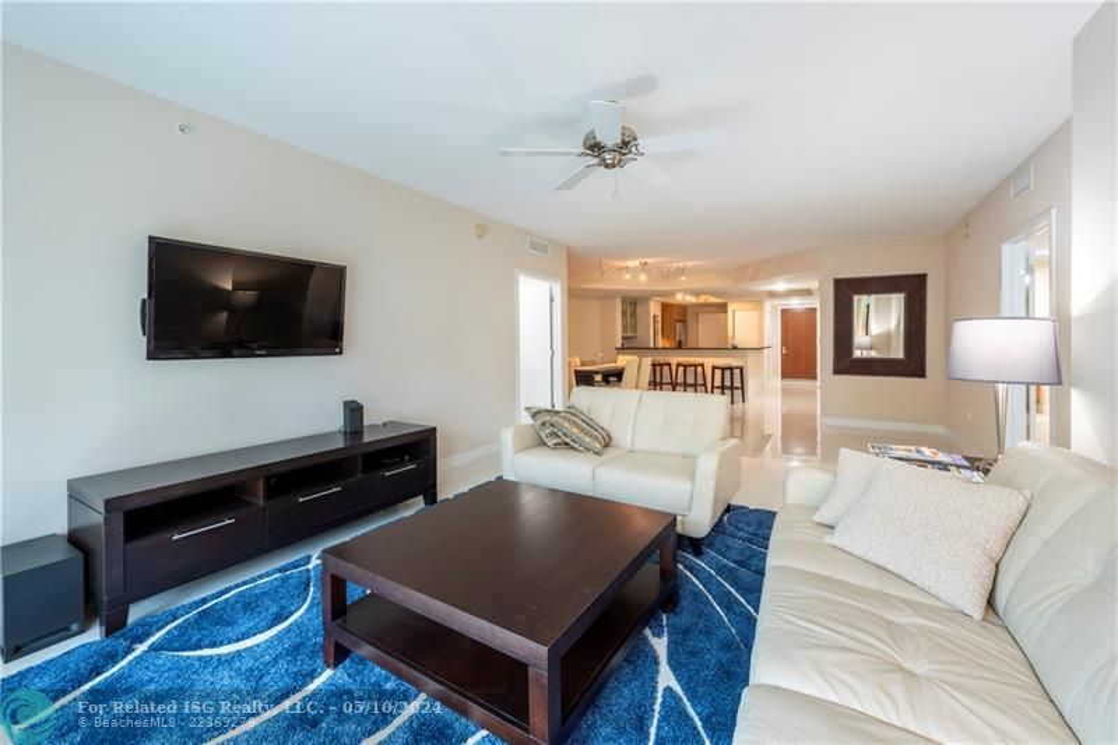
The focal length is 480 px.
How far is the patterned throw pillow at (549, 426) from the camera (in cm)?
339.6
